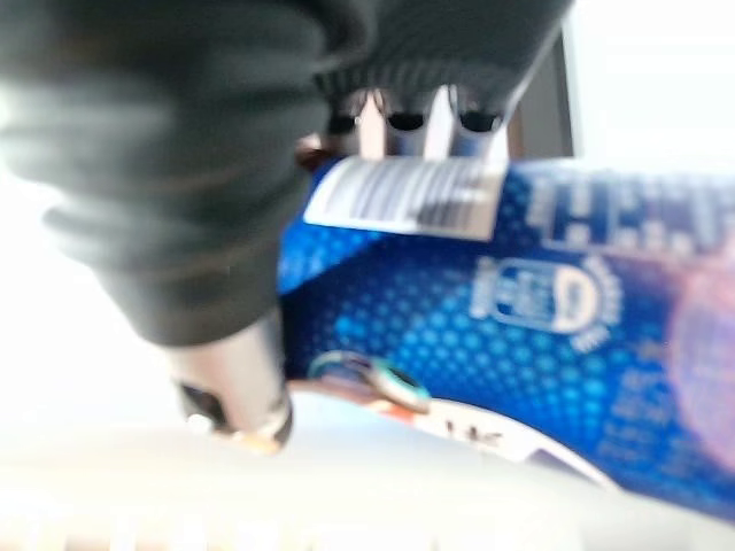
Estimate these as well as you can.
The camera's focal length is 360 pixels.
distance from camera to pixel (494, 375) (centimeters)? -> 8.1cm
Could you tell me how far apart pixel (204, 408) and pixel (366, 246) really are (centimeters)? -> 5.6cm
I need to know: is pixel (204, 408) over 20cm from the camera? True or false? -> false
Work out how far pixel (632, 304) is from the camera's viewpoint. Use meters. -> 0.070m
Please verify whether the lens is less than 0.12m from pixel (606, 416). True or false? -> true
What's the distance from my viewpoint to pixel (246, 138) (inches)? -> 2.1in
